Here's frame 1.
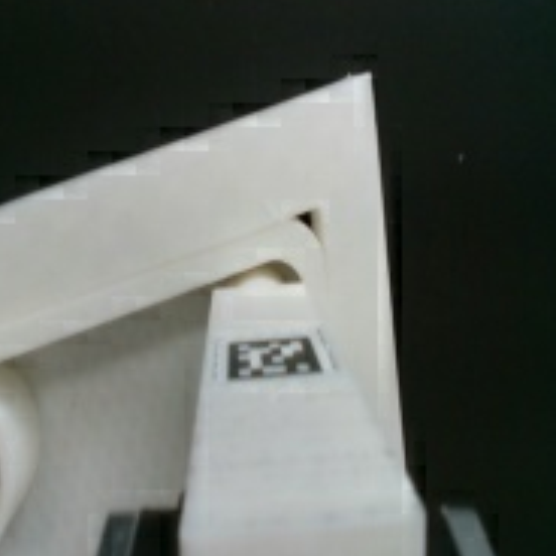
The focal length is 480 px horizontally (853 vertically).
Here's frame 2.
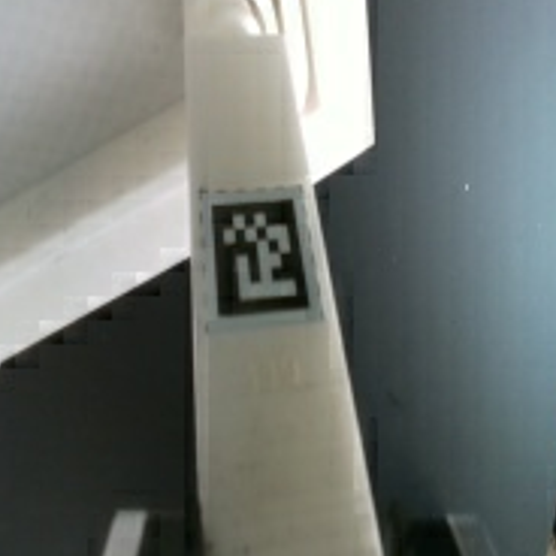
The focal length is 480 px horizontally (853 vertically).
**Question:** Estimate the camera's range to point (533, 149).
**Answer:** 26.4 centimetres.

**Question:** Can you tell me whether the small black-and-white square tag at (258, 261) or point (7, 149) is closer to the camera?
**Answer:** The small black-and-white square tag at (258, 261).

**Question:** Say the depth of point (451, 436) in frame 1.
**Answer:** 20.0 centimetres.

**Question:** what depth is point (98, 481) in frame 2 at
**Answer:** 30.6 centimetres.

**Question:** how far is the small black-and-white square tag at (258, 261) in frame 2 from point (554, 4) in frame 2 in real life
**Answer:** 20.4 centimetres.

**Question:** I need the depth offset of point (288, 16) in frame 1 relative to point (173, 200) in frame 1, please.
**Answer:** 2.4 centimetres.

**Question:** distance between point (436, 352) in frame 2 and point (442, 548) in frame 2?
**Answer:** 25.8 centimetres.

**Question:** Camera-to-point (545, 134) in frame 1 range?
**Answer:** 18.8 centimetres.

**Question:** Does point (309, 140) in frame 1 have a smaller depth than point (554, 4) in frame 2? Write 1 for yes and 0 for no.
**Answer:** 1

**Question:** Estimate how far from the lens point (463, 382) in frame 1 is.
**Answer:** 19.7 centimetres.

